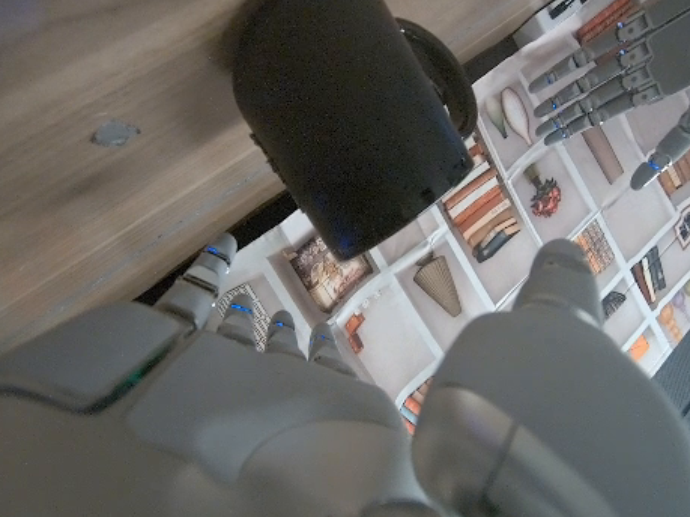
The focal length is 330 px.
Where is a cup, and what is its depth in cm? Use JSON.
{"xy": [345, 123], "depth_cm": 14.8}
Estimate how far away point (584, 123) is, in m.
0.397
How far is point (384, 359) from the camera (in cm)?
64.3
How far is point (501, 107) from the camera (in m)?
0.722
